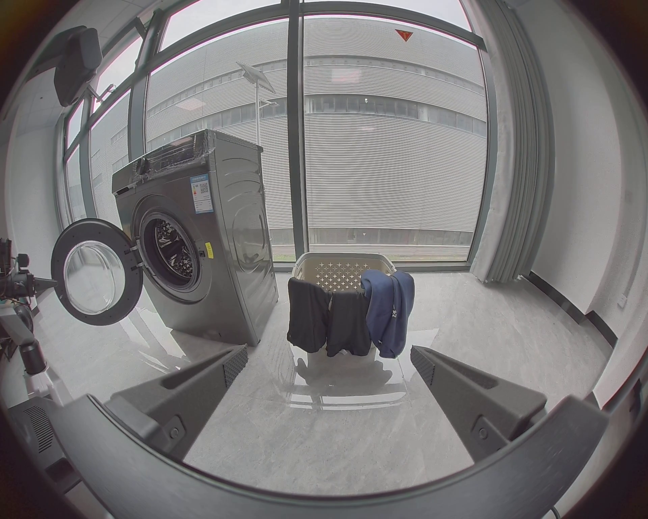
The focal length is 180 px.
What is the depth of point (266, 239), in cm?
82.6
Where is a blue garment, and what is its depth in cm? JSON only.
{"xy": [390, 294], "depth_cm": 51.7}
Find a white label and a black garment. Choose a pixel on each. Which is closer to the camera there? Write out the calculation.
White label: pixel (201, 192), depth ≈ 41.4 cm
Black garment: pixel (309, 300), depth ≈ 55.3 cm
Comparison: 41.4 < 55.3
Closer to the camera: white label
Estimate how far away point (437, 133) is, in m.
0.926
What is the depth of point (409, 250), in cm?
132.5
